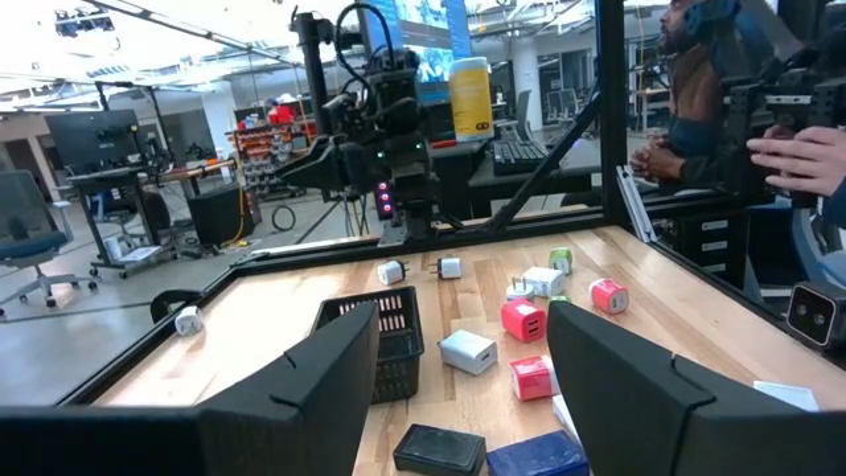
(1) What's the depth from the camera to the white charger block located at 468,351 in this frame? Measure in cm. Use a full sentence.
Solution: The white charger block located at 468,351 sits 41.9cm from the camera.
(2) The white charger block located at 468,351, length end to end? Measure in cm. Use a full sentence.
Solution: The maximum extent of the white charger block located at 468,351 is roughly 5.6cm.
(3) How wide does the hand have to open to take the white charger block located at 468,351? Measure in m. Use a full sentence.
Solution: To grasp the white charger block located at 468,351, the gripper must open about 0.035m.
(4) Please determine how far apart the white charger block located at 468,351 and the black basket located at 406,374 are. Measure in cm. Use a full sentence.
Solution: The straight-line distance between the white charger block located at 468,351 and the black basket located at 406,374 is 6.7cm.
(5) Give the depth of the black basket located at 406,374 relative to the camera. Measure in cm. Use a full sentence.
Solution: Looking through the camera, the black basket located at 406,374 is about 39.3cm away.
